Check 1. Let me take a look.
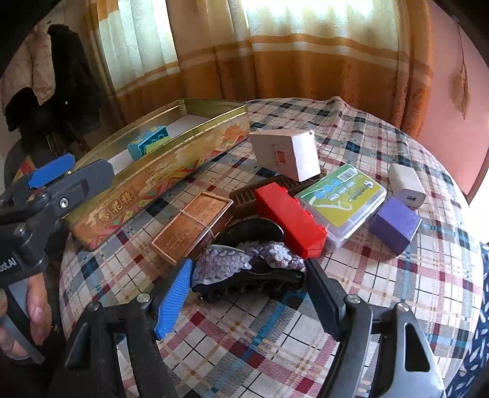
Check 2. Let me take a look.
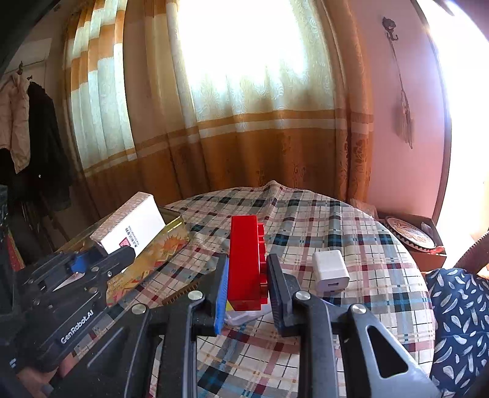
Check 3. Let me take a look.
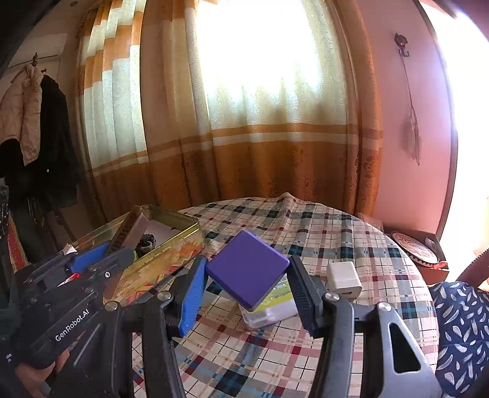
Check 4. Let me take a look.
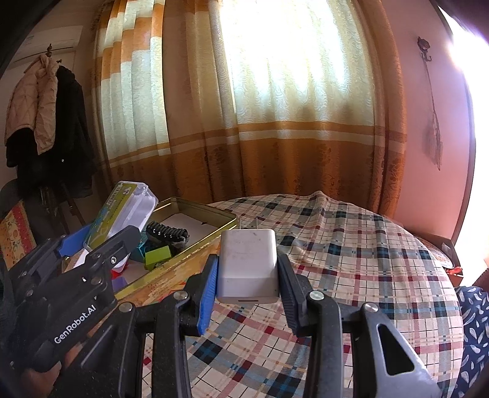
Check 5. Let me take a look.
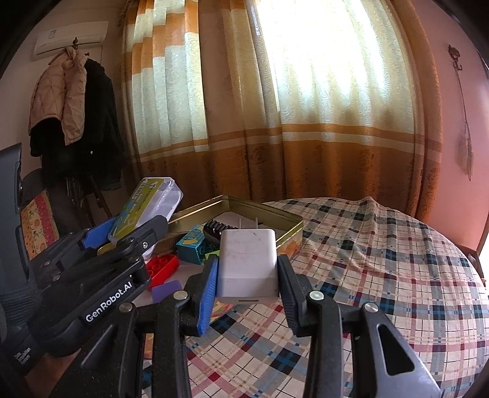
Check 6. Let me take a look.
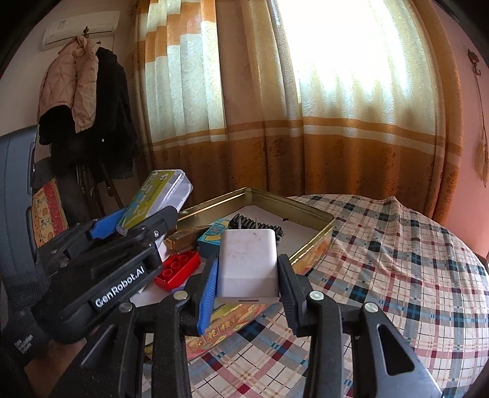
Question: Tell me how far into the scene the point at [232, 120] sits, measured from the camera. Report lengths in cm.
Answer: About 69.0 cm.

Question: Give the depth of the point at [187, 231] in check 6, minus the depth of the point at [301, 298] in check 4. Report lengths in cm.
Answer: 16.9 cm.

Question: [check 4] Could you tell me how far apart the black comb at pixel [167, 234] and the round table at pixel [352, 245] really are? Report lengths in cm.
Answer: About 29.2 cm.

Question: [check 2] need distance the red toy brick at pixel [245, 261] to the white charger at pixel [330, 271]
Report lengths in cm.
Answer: About 12.1 cm.

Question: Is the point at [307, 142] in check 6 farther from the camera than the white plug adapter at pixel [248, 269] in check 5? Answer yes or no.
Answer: Yes.

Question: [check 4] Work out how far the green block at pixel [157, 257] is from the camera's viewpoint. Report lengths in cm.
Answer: About 23.0 cm.

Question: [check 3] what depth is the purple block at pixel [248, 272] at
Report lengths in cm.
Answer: About 10.7 cm.

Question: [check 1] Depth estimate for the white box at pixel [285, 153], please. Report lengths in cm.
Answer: About 15.1 cm.

